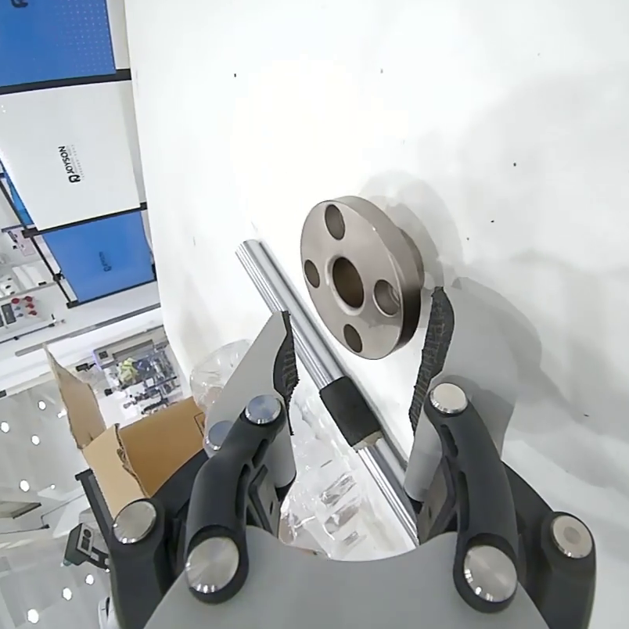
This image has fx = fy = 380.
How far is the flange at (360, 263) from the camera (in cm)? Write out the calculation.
Physical span ≈ 5.1 cm
Edge pixels: (339, 198), (391, 354)
Span in the image = √((391 - 339)² + (354 - 198)²) = 164 px
Distance = focal length · physical span / span in the image = 380 · 5.1 / 164 = 11.8 cm
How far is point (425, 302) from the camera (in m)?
0.13
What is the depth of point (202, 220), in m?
0.32
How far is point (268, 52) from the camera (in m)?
0.15
